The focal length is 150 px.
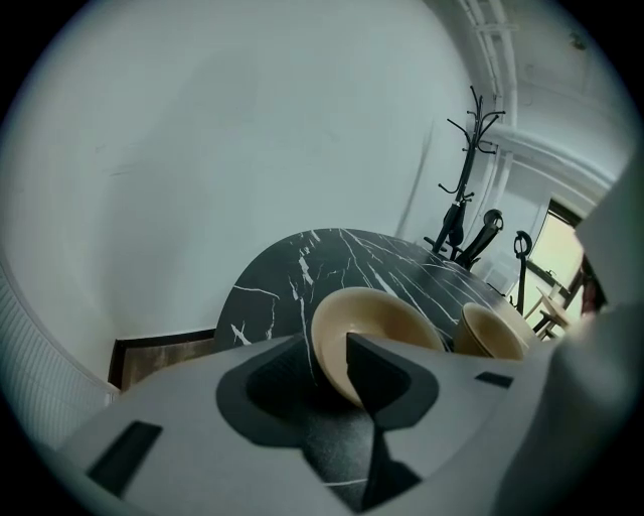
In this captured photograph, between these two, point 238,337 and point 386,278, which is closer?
point 238,337

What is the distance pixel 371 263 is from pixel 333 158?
51.1cm

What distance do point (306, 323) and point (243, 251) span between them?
21.24 inches

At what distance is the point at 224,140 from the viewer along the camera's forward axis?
36.1cm

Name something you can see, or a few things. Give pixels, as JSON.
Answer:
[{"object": "coat stand", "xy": [463, 172]}]

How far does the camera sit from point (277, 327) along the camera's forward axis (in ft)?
0.491

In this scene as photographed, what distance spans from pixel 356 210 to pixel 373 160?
0.907 ft

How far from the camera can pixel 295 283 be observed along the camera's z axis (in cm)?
21.8

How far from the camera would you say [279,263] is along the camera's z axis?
0.835 feet

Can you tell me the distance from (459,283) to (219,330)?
55.0 centimetres

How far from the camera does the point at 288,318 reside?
0.162 metres

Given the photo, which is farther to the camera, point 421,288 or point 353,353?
point 421,288

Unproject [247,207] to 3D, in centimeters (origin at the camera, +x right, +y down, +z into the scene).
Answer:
(-27.7, -19.3, 51.4)

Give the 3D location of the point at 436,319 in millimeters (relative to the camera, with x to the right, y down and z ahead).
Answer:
(187, 100, 203)

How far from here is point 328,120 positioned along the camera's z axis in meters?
0.481

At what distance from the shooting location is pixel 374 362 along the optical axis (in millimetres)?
75

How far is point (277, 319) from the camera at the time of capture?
0.517 ft

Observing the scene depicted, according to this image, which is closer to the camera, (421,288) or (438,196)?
(421,288)
